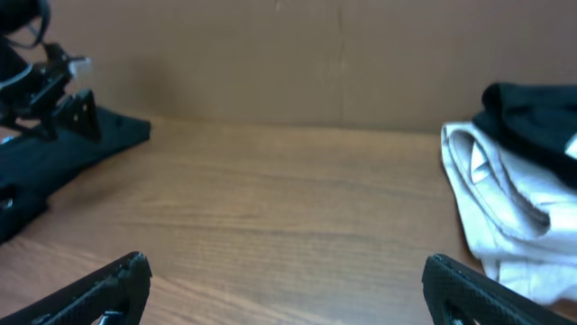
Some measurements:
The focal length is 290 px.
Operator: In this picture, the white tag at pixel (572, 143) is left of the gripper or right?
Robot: Right
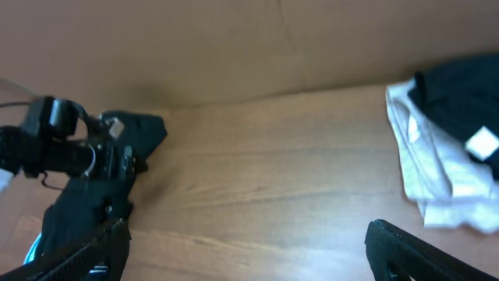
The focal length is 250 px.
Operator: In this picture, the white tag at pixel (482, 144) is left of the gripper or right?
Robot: Right
